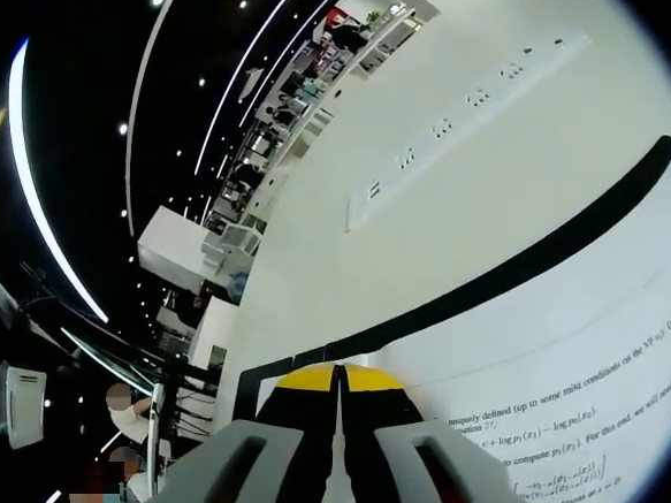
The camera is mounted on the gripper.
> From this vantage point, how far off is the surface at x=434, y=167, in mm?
159 mm.
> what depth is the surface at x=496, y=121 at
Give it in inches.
I'd estimate 4.6 in.
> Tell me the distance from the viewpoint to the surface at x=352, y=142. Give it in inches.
Approximately 14.7 in.
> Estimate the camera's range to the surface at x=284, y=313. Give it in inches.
Maybe 11.0 in.
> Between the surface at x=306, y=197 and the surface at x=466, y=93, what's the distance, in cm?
Roughly 34.5 cm.
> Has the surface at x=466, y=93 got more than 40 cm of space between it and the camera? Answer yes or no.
no
